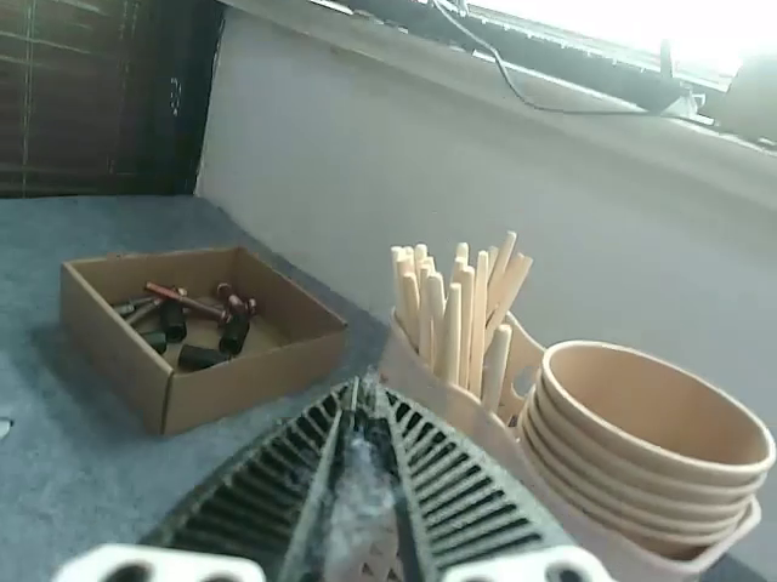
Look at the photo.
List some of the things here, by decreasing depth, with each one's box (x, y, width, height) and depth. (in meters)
- cardboard box: [61, 249, 285, 185]; 0.465 m
- black cylinder: [219, 315, 31, 40]; 0.432 m
- black cylinder: [159, 299, 28, 44]; 0.415 m
- black cylinder: [141, 331, 27, 23]; 0.396 m
- black cylinder: [178, 344, 51, 27]; 0.391 m
- beige stick: [486, 253, 47, 96]; 0.260 m
- beige stick: [487, 232, 30, 83]; 0.259 m
- beige stick: [402, 273, 17, 75]; 0.221 m
- beige stick: [419, 264, 14, 103]; 0.217 m
- beige stick: [425, 273, 21, 97]; 0.211 m
- beige plastic cup: [541, 341, 235, 145]; 0.211 m
- beige stick: [438, 283, 23, 103]; 0.210 m
- beige plastic cup: [521, 432, 216, 128]; 0.160 m
- beige plastic cup: [520, 395, 227, 140]; 0.156 m
- beige plastic cup: [533, 378, 233, 136]; 0.155 m

